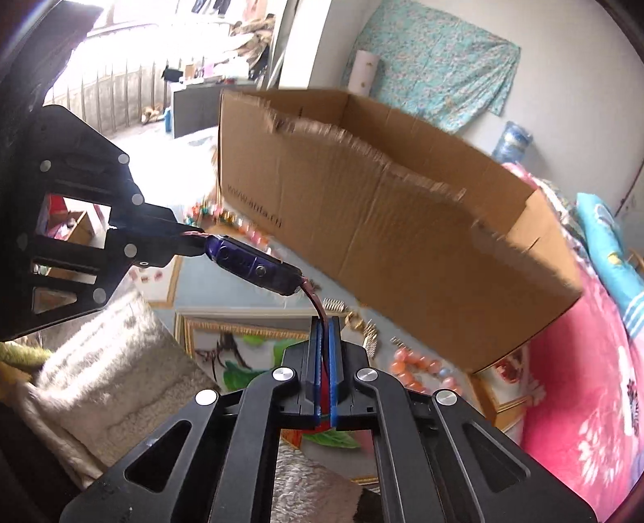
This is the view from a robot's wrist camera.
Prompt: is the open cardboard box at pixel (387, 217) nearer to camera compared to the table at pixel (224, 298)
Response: Yes

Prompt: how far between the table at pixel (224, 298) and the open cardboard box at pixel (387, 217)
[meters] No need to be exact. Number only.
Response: 0.13

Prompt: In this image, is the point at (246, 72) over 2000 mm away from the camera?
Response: No

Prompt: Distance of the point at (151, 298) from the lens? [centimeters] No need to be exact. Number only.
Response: 15

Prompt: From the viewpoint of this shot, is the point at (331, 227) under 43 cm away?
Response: Yes

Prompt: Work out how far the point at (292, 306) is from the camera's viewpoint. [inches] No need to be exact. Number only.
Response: 7

